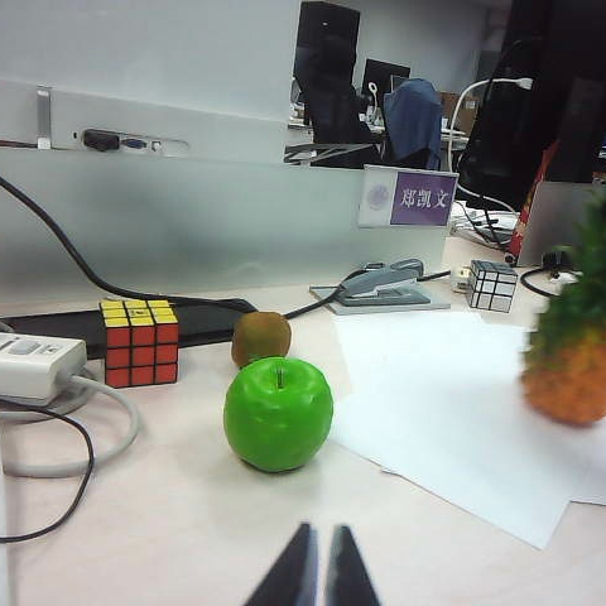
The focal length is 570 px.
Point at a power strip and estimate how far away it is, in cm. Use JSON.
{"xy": [9, 365], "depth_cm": 41.1}
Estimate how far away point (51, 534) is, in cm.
32.8
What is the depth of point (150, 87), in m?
0.74
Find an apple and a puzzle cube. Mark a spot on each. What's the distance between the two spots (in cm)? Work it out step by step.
Apple: pixel (278, 407), depth ≈ 38.2 cm
Puzzle cube: pixel (140, 327), depth ≈ 47.2 cm
Offset in the image plane ≈ 13.8 cm
Depth offset = 47.2 - 38.2 = 9.0 cm
Distance = √(offset in the image plane² + depth offset²) = √(13.8² + 9.0²) = 16.5 cm
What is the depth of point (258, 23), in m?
0.77
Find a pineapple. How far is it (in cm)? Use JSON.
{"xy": [581, 354], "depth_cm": 49.9}
